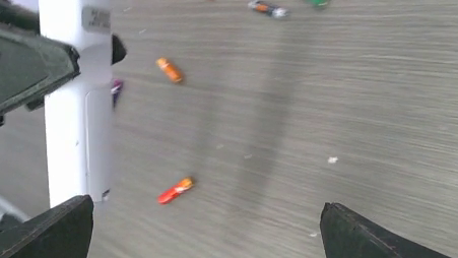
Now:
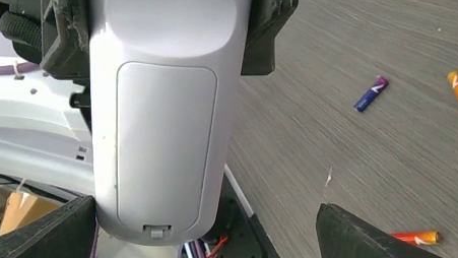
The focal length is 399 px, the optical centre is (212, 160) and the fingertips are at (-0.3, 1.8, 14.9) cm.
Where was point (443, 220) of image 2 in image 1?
[189, 167]
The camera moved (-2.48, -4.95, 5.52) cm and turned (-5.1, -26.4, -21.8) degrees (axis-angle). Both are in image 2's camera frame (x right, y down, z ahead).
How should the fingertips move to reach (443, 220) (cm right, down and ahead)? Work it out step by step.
Match in image 1: (189, 167)
Lens distortion: small
Corrected for the turn = (189, 167) rotated by (5.1, 26.4, 21.8) degrees = (384, 158)
Disparity in y = 158 - 220 = -62 px
Pixels from centre = 158 - 160 = -2 px
Depth = (focal length × move down - pixels from centre × move ahead) / disparity = (399 × (-4.95) - (-2) × 5.52) / (-62) = (-1975.05 - (-11.04)) / (-62) = -1964.01 / (-62) = 31.7 cm
Right of the camera ≈ 18.5 cm
Down from the camera ≈ 4.9 cm
From the fingertips = (right, down, depth) - fingertips = (18.5, 4.9, 31.7) - (-0.3, 1.8, 14.9) = (18.8, 3.1, 16.8) cm
Is that point where the fingertips would close? no
